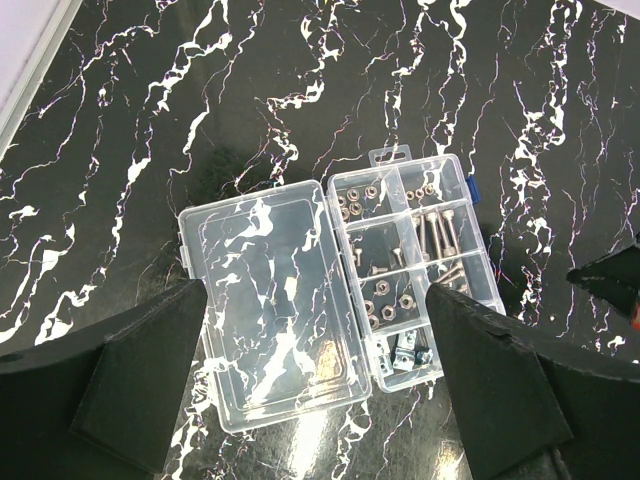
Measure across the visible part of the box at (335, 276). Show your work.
Real size: about 21.2 cm
Edge pixels: (307, 181), (370, 393)
Size in the image = sqrt((370 - 307)^2 + (393 - 181)^2) = 221 px
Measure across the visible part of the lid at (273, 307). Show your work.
Real size: about 21.0 cm
Edge pixels: (246, 195), (299, 414)
Size in the image = sqrt((299 - 246)^2 + (414 - 195)^2) = 225 px
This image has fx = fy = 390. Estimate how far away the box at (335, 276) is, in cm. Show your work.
Depth = focal length * real size / size in the image = 390 * 21.2 / 221 = 37.4 cm
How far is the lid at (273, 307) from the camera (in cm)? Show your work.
Depth = focal length * real size / size in the image = 390 * 21.0 / 225 = 36.4 cm
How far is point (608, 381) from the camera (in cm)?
5.9
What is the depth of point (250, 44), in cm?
40.6
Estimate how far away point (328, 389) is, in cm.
36.2
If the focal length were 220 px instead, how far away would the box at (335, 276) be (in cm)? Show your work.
Depth = focal length * real size / size in the image = 220 * 21.2 / 221 = 21.1 cm
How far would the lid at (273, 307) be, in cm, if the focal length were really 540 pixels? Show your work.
Depth = focal length * real size / size in the image = 540 * 21.0 / 225 = 50.4 cm
